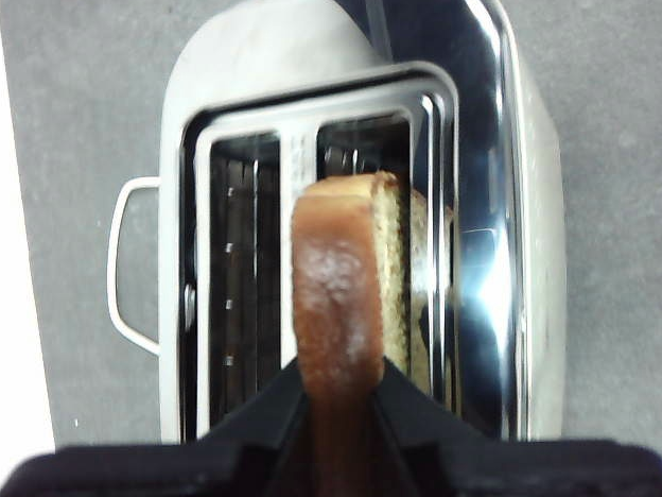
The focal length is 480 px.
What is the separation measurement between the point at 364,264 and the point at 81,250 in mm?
533

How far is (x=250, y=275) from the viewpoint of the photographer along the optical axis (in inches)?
9.17

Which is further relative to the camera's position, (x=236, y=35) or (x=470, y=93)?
(x=236, y=35)

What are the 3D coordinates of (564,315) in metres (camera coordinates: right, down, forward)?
(0.136, 0.039, 0.279)

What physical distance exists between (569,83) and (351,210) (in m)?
0.267

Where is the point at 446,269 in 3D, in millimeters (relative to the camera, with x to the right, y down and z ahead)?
(37, 7, 153)

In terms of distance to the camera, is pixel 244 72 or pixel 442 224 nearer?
pixel 442 224

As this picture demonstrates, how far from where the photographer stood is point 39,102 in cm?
57.6

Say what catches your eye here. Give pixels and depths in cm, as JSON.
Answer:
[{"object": "brown crust", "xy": [337, 292], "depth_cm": 8.9}]

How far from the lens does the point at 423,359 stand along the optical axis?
0.156m

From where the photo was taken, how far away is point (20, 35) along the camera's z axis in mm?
596

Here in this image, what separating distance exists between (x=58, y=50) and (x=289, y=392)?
60.7cm

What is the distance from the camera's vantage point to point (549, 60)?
303 millimetres

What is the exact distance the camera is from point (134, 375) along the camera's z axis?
501 mm

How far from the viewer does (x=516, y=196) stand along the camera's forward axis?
5.84 inches

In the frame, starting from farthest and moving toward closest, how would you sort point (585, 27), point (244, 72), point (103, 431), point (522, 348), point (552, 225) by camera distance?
point (103, 431), point (585, 27), point (552, 225), point (244, 72), point (522, 348)

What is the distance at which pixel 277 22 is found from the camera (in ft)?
0.616

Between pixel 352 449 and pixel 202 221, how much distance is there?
0.142 meters
